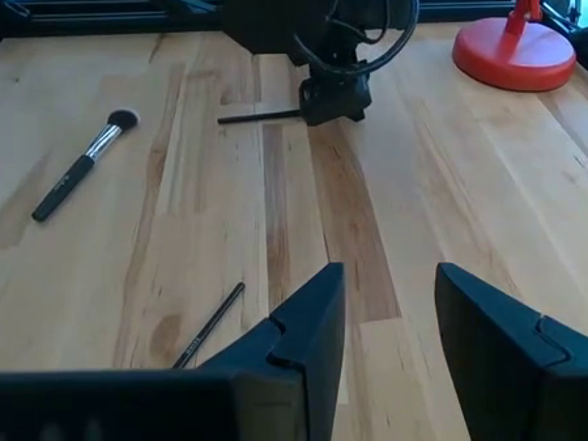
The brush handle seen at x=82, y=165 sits 36 cm from the camera.
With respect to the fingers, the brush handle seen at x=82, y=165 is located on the left.
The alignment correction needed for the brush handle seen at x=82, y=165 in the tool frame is 25 cm left and 4 cm down.
